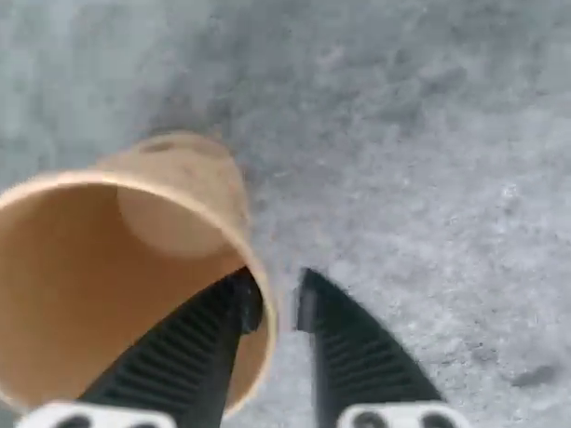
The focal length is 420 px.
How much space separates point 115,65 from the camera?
0.505 ft

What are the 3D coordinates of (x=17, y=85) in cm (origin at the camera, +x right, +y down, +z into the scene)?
(-10.0, -4.8, 15.5)

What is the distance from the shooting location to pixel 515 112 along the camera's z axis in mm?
167

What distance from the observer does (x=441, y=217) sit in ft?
0.606

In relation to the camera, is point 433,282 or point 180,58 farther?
point 433,282

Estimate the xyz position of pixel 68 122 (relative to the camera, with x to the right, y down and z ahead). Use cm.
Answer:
(-8.4, -3.5, 16.2)

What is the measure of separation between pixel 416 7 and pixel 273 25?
0.051 m

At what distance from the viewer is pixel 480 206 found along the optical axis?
183 millimetres

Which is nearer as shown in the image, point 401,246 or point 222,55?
point 222,55

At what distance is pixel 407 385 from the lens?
0.085 meters

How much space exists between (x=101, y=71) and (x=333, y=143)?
3.59 inches

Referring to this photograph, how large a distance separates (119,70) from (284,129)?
6.5 cm

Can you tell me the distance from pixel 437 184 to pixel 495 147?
0.086 ft

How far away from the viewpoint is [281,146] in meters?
0.168

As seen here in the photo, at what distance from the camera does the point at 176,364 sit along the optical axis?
0.090m

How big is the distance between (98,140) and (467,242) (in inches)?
6.36

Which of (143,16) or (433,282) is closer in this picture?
(143,16)

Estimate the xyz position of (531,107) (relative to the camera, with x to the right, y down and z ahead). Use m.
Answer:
(0.095, -0.041, 0.167)

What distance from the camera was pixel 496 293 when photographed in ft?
0.665

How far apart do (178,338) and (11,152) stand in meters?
0.121

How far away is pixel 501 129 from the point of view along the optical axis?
6.69 inches
